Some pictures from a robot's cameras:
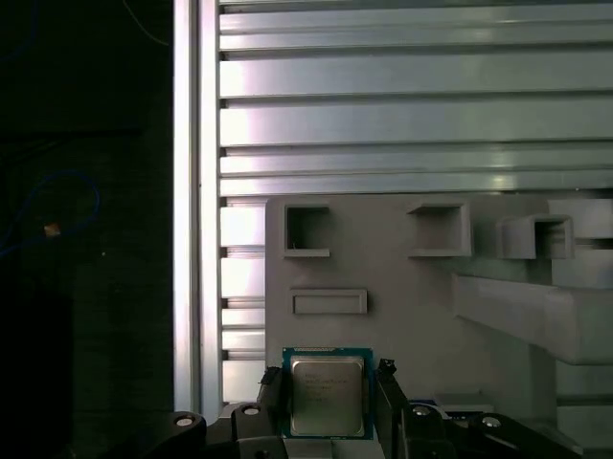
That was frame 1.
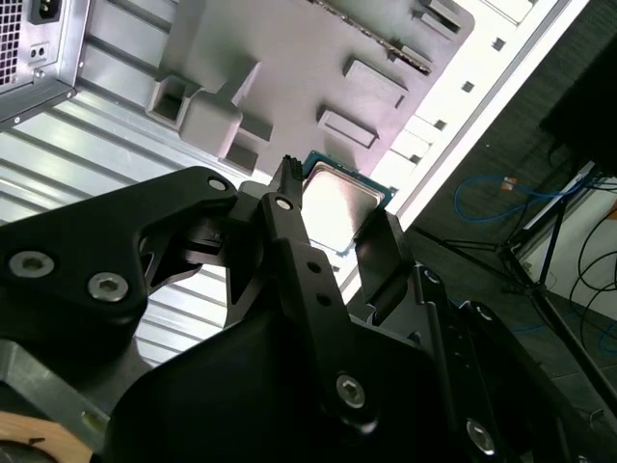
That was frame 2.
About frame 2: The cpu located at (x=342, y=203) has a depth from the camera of fifteen centimetres.
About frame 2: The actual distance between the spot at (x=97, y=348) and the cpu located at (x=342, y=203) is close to ten centimetres.
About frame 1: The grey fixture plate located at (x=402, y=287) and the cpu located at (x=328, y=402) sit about fifteen centimetres from each other.
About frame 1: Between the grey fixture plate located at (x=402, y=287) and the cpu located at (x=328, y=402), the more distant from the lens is the grey fixture plate.
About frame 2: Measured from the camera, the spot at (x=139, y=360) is seven centimetres away.
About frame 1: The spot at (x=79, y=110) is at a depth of one hundred nineteen centimetres.
